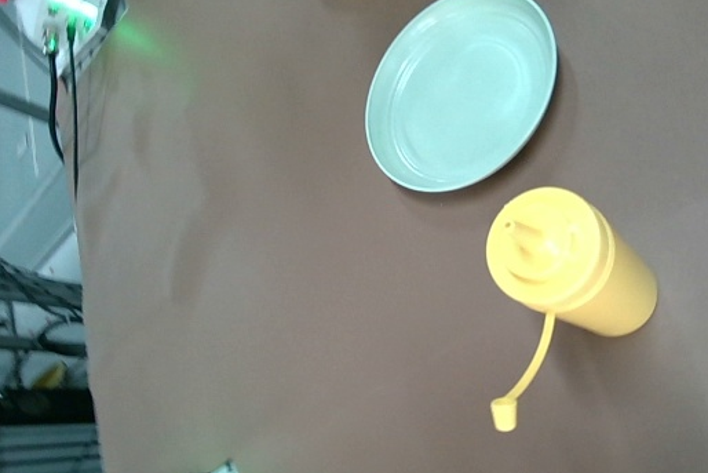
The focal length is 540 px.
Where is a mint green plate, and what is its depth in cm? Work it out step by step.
Position in the image: (464, 80)
Edge pixels: (381, 169), (541, 9)
Apparent size = sqrt((541 - 381)^2 + (169 - 9)^2) = 226 px
Actual size ≈ 19.9 cm
Distance from the camera = focal length * actual size / apparent size = 540 * 19.9 / 226 = 47.5 cm
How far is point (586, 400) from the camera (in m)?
0.406
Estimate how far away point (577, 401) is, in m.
0.409
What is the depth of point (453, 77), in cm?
51.5
